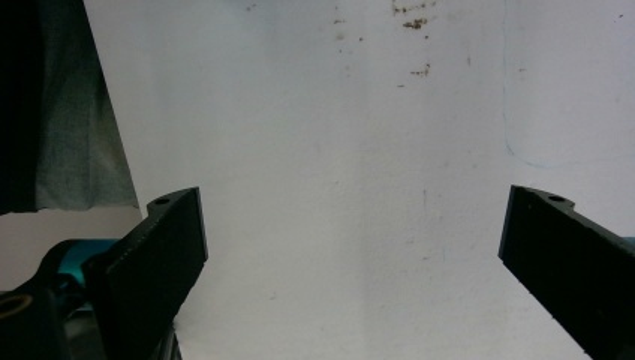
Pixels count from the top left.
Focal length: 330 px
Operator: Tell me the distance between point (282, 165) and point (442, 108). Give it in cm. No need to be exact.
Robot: around 13 centimetres
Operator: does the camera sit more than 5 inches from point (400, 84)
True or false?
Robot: true
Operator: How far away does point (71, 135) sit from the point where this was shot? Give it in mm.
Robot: around 351 millimetres
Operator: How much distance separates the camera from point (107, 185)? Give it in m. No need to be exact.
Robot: around 0.37 metres
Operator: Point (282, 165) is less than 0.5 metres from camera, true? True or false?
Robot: true
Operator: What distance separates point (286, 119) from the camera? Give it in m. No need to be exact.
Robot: around 0.25 metres
